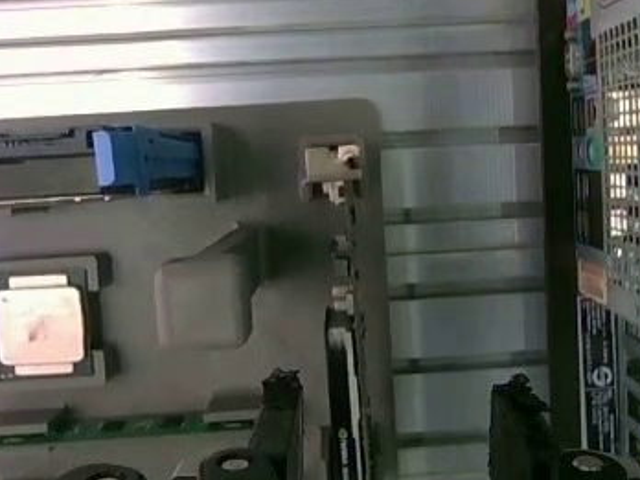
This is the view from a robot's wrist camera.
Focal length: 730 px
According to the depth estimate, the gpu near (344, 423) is 0.31 m from the camera.
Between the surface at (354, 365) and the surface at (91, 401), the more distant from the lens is the surface at (91, 401).
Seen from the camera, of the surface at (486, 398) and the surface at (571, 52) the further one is the surface at (486, 398).
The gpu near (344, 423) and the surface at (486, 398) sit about 0.11 m from each other.
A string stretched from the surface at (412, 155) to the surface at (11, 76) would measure 0.21 m.
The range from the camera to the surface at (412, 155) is 0.38 m.
